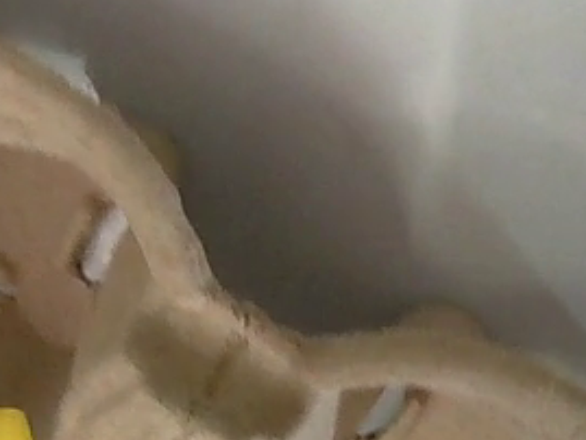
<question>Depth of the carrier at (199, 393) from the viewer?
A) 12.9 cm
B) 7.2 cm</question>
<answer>A</answer>
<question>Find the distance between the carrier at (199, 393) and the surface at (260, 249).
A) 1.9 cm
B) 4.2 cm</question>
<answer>B</answer>
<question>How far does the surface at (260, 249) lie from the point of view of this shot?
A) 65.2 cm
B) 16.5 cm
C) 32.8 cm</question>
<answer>B</answer>
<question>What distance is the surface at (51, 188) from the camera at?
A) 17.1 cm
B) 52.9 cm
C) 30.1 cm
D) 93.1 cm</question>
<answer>A</answer>
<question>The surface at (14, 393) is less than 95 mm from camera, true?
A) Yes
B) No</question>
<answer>B</answer>
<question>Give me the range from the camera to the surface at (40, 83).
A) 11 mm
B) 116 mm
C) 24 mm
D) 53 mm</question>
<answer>B</answer>
